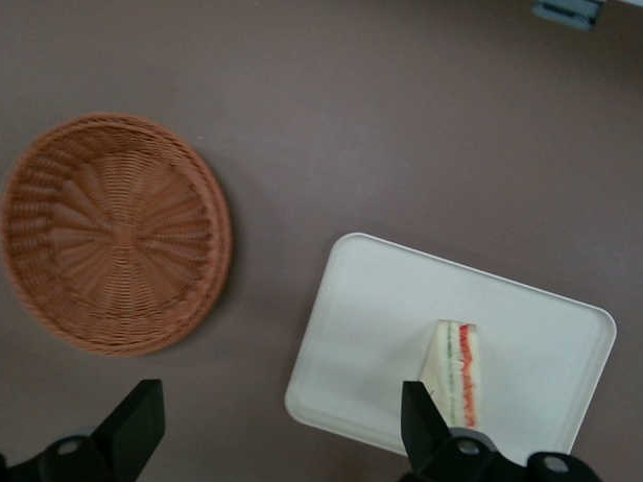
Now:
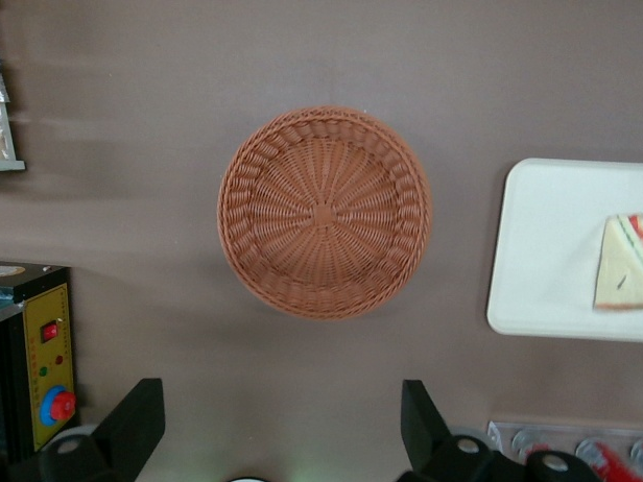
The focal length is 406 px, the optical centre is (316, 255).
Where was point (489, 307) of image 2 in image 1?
[289, 387]
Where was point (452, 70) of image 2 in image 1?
[299, 119]
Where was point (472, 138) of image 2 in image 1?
[307, 195]
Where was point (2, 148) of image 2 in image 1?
out of view
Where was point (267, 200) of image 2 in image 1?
[73, 205]
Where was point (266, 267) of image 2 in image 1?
[52, 277]
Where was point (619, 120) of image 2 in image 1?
[465, 217]
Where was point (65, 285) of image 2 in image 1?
out of view
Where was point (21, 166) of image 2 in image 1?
out of view
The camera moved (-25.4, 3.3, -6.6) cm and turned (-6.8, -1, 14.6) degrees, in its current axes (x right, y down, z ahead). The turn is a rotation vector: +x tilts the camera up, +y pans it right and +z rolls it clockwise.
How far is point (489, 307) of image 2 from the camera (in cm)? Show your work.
Match in image 1: (289, 387)
Lens distortion: small
With the camera's turn undone = (289, 387) rotated by (6.8, 1, -14.6) degrees = (324, 337)
Shift in x = 324 - 489 = -165 px
Pixels from centre = 324 - 316 = 8 px
Depth = (focal length · move right - pixels from centre · move ahead) / shift = (406 · (-25.4) - 8 · (-6.6)) / (-165) = (-10312.4 - (-52.8)) / (-165) = -10259.6 / (-165) = 62.2 cm
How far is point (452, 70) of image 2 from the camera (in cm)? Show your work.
Match in image 1: (299, 119)
Lens distortion: small
With the camera's turn undone = (299, 119) rotated by (6.8, 1, -14.6) degrees = (264, 72)
Shift in x = 264 - 452 = -188 px
Pixels from centre = 264 - 316 = -52 px
Depth = (focal length · move right - pixels from centre · move ahead) / shift = (406 · (-25.4) - (-52) · (-6.6)) / (-188) = (-10312.4 - 343.2) / (-188) = -10655.6 / (-188) = 56.7 cm
